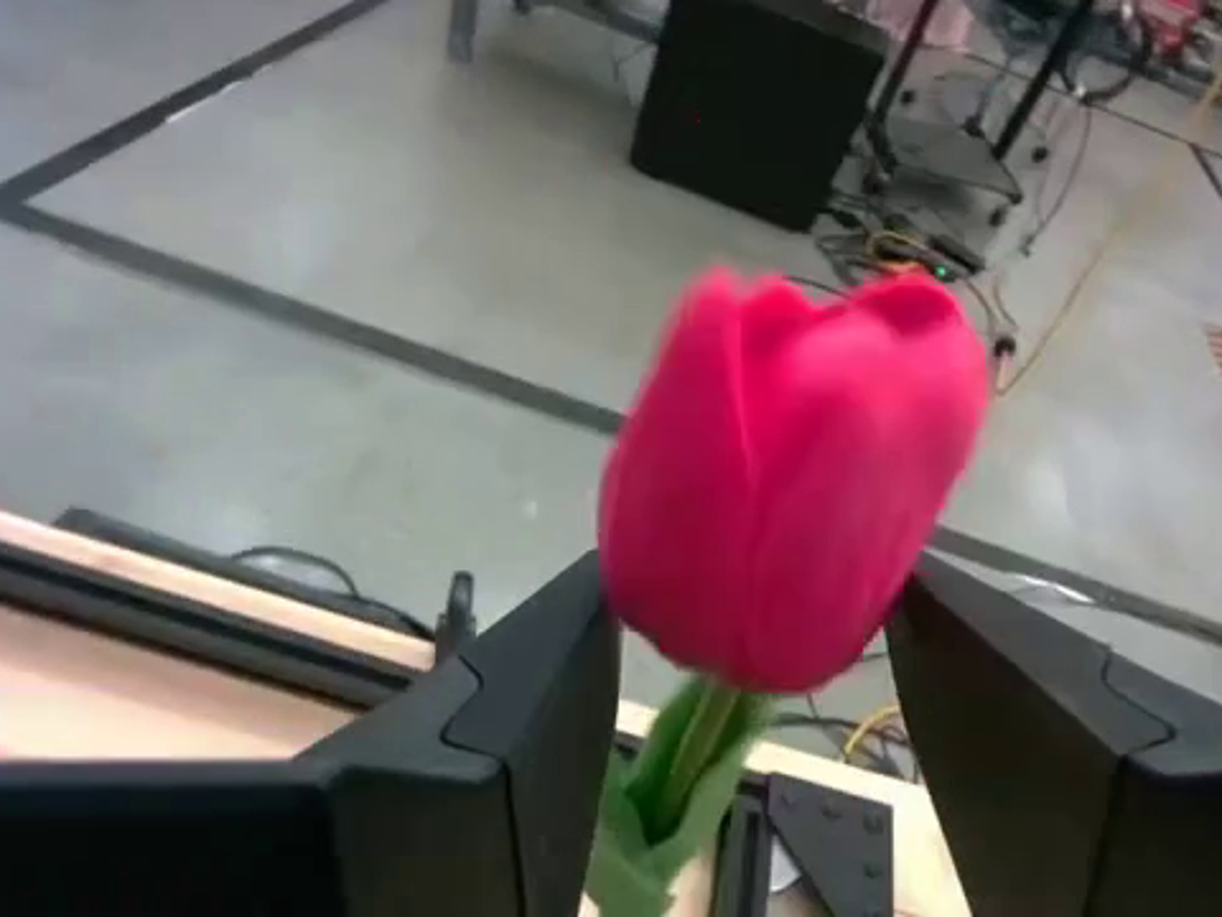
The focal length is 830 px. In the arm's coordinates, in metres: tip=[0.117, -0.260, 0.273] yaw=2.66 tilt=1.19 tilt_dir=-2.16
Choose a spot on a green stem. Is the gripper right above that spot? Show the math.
Green stem: pixel (698, 739)
Where the gripper would land: (776, 593)
Gap right in the image ≈ -0.007 m
Gap up in the image ≈ -0.016 m
Image right, in the arm's axes = (cos(yaw), sin(yaw)) = (cos(2.66), sin(2.66)) = (-0.886, 0.463)
Image up, in the arm's axes = (-sin(yaw), cos(yaw)) = (-0.463, -0.886)
Move = gap right · image right + gap up · image up = -0.007 · (-0.886, 0.463) + (-0.016) · (-0.463, -0.886) = (0.014, 0.011) m
Goal = tip + move = (0.117, -0.260) + (0.014, 0.011) = (0.131, -0.249) m
Length of the move = √(0.014² + 0.011²) = 0.018 m
Lined up (within 0.02 m)? 0.018 < 0.02, so yes
